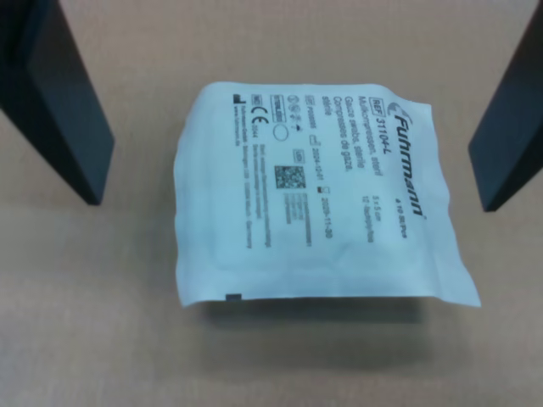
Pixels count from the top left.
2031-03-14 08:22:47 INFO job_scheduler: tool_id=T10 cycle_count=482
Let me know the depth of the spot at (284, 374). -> around 0.150 m
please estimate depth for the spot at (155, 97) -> around 0.189 m
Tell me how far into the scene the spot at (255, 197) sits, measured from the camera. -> around 0.140 m
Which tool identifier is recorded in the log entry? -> The tool identifier is T10.
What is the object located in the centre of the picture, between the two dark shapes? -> It is a sealed packet of sterile gauze swabs.
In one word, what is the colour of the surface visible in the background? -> Brown
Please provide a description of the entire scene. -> A pale, printed packet of sterile gauze swabs lies on a plain brownish surface. Two dark gripper fingers extend into the view from the left and right edges. The image is slightly blurred, and the packet casts a soft shadow below it.
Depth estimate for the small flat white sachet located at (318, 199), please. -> around 0.142 m
